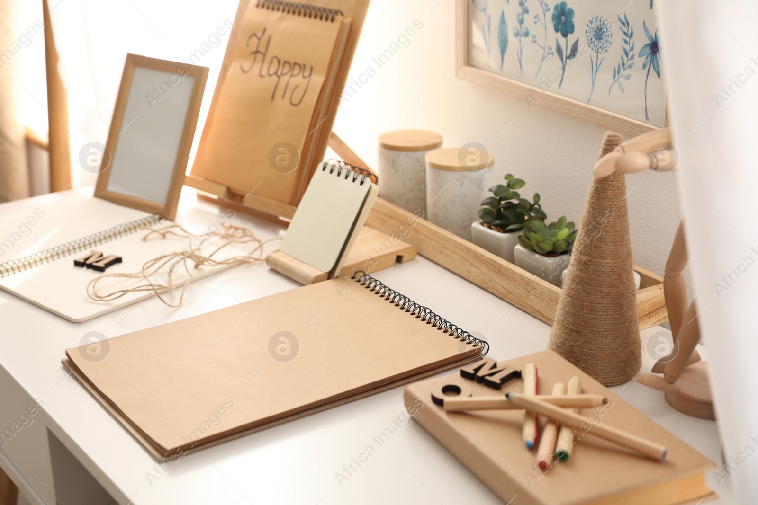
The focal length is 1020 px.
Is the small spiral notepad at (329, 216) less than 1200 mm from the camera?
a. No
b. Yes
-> b
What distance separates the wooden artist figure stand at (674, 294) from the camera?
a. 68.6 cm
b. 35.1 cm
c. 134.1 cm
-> a
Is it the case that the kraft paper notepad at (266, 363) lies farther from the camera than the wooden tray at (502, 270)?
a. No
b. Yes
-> a
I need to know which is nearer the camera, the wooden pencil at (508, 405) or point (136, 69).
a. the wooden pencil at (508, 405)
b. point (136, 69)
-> a
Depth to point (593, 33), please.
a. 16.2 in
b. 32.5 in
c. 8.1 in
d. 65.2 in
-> b
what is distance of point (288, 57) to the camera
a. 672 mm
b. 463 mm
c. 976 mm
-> c
